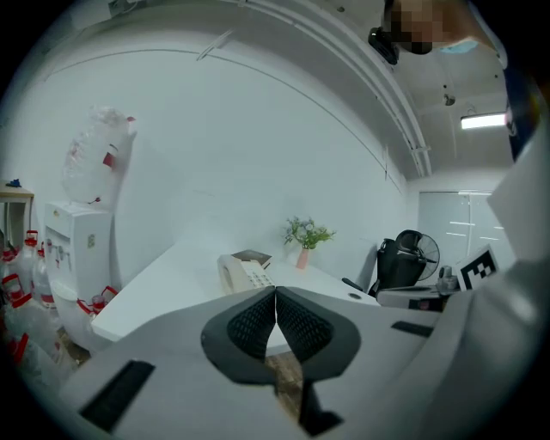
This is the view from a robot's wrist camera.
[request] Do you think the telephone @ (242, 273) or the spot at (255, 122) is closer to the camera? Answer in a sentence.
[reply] Between the telephone @ (242, 273) and the spot at (255, 122), the one closer to the camera is the telephone @ (242, 273).
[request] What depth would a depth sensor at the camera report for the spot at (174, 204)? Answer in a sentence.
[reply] The camera is separated from the spot at (174, 204) by 0.591 m.
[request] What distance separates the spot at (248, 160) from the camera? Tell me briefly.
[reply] The camera depth at the spot at (248, 160) is 0.741 m.
